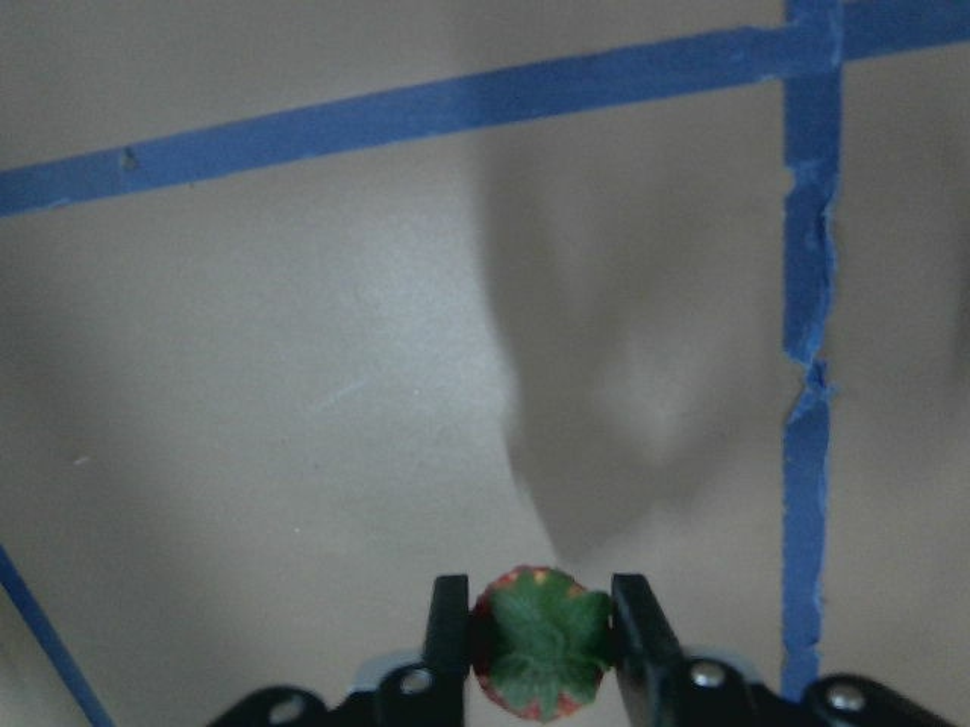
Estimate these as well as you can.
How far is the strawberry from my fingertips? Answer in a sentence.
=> The distance separating the strawberry from the fingertips is 2.5 cm.
